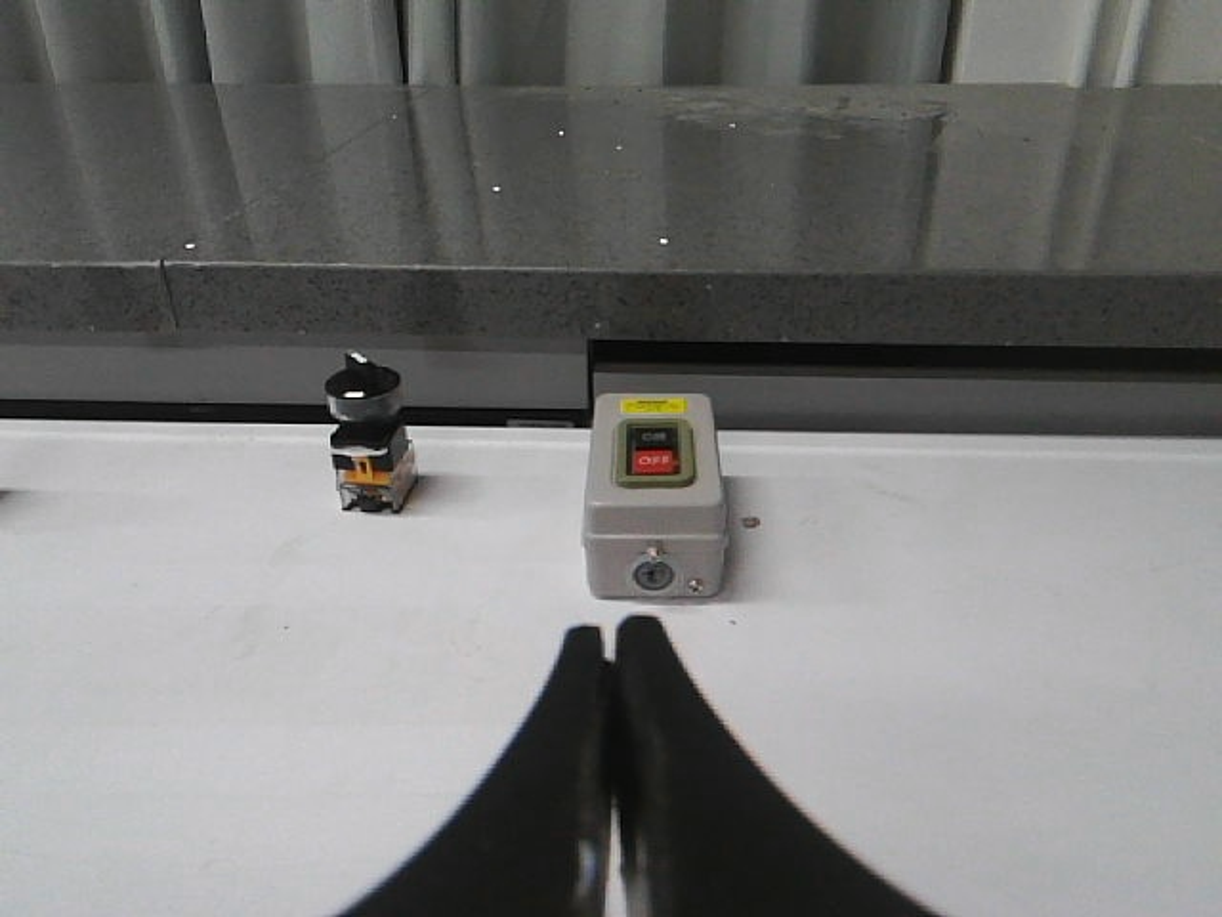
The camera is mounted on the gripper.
Query: narrower than 80 mm, the grey switch box? True or false?
Result: True.
Query: What is the distance between the camera and the grey switch box (millimeters)? Digits only.
Result: 377
